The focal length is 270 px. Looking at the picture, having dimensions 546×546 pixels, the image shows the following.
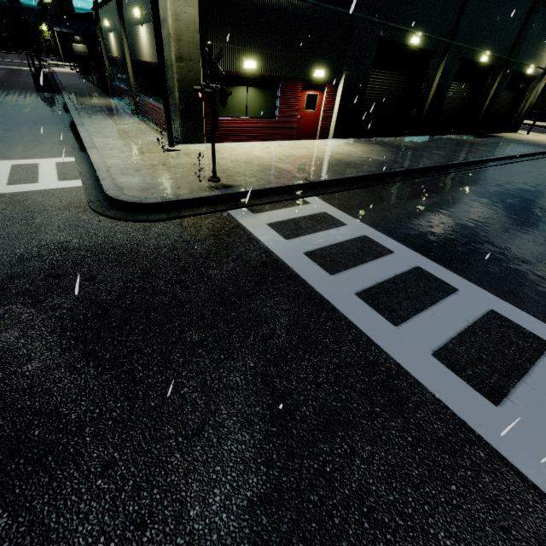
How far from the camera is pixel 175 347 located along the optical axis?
3400mm

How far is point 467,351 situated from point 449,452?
159 centimetres

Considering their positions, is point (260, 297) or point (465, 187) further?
point (465, 187)

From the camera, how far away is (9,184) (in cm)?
683

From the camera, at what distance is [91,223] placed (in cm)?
565

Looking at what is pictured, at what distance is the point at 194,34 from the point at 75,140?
19.3 ft

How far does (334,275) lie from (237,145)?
28.8ft

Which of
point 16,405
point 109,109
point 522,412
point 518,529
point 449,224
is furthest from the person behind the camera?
point 109,109

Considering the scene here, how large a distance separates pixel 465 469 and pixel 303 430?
61.3 inches

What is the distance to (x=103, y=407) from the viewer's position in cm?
275

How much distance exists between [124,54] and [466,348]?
773 inches

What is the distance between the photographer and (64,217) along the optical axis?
5770mm

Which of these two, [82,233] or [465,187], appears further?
[465,187]

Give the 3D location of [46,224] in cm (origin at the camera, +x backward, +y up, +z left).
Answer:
(-546, 96, 453)

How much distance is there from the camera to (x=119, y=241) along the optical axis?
523 centimetres

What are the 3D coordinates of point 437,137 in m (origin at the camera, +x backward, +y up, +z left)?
(-18.84, 9.33, -11.34)

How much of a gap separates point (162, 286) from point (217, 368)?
1.79 meters

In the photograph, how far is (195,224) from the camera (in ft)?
19.8

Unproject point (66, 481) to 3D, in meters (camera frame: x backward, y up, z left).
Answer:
(-2.25, -1.72, 1.70)

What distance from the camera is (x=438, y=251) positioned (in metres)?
6.09

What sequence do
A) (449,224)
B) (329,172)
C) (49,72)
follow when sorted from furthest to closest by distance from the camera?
(49,72), (329,172), (449,224)

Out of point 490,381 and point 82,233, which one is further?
point 82,233

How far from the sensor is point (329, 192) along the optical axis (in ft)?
27.6
